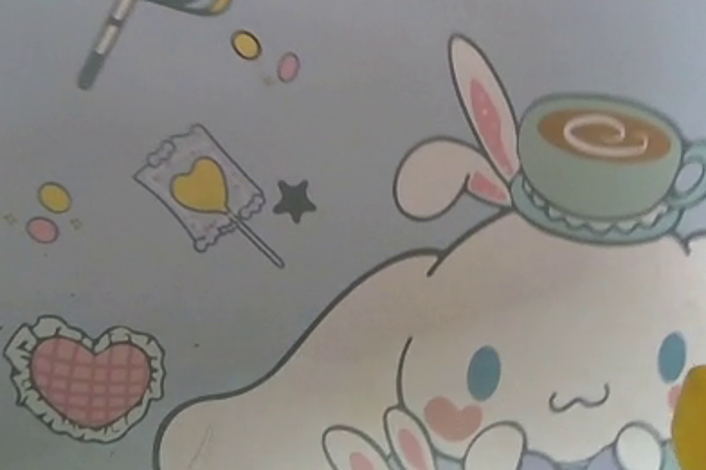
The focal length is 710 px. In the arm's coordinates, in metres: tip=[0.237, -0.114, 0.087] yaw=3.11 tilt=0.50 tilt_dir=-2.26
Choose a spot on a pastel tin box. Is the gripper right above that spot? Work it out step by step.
Pastel tin box: pixel (402, 126)
Going straight down, the gripper lands at: (308, 382)
Gap right in the image ~ 0.015 m
Gap up in the image ~ 0.035 m
Image right, in the arm's axes = (cos(yaw), sin(yaw)) = (cos(3.11), sin(3.11)) = (-1.000, 0.032)
Image up, in the arm's axes = (-sin(yaw), cos(yaw)) = (-0.032, -1.000)
Move = gap right * image right + gap up * image up = 0.015 * (-1.000, 0.032) + 0.035 * (-0.032, -1.000) = (-0.016, -0.035) m
New position = tip + move = (0.237, -0.114) + (-0.016, -0.035) = (0.221, -0.149) m
Length of the move = sqrt((-0.016)**2 + (-0.035)**2) = 0.038 m
Lined up (within 0.02 m)? 0.038 >= 0.02, so no
